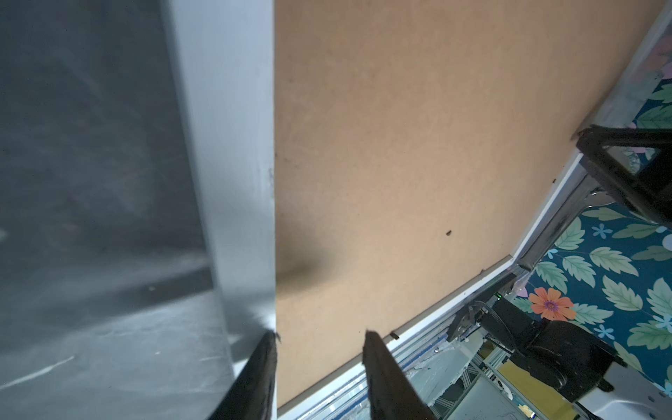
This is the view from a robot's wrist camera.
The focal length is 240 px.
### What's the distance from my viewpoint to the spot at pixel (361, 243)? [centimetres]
About 12.5 cm.

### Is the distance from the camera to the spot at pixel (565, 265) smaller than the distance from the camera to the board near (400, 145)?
no

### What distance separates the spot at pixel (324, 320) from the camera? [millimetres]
Estimated at 154 mm.

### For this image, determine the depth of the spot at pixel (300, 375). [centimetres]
Estimated at 18.2 cm.

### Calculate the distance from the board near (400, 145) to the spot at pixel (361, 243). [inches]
I'd say 2.0 in.

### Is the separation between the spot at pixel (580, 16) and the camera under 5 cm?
no

